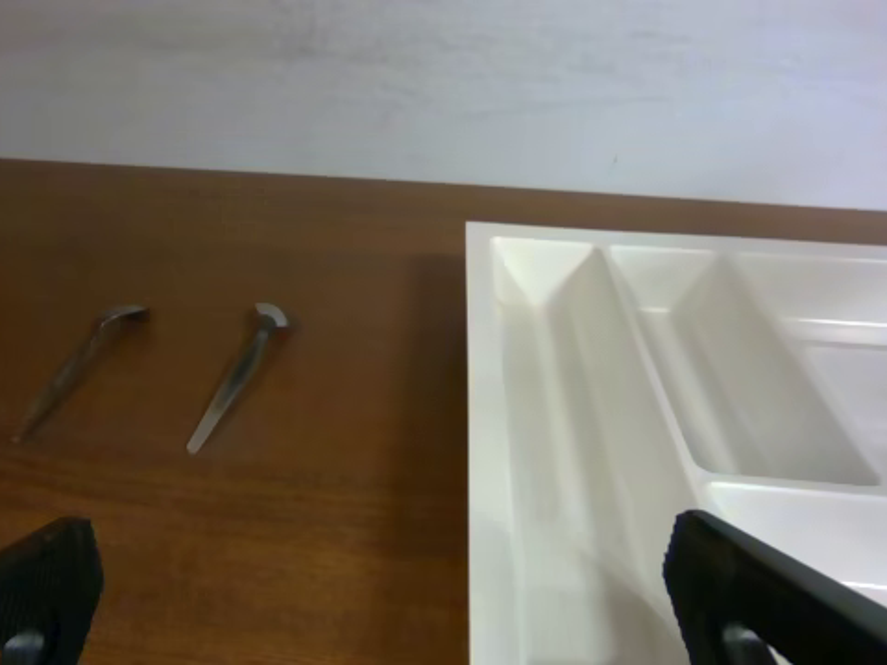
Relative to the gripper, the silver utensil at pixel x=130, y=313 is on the left.
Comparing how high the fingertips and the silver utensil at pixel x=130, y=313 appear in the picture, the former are lower.
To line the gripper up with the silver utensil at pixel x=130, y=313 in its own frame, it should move 18.1 cm to the left and 9.9 cm down.
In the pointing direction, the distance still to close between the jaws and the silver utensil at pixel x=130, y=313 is 31.1 cm.
